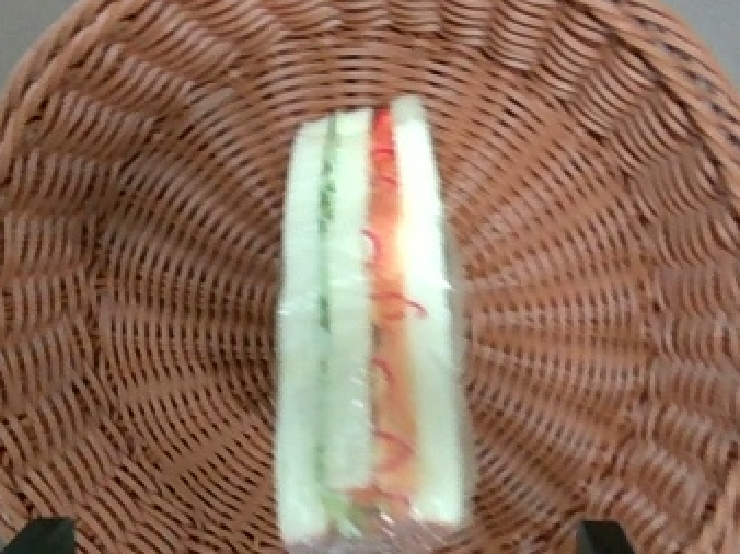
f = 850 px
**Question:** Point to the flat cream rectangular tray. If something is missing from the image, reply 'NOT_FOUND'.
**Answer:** NOT_FOUND

**Question:** how to center the jaws on the basket at 130,294? left or right, up or down, how much
If something is missing from the image, reply 'NOT_FOUND'.
**Answer:** Move 8.9 centimetres to the left and 1.2 centimetres up to align with the basket at 130,294.

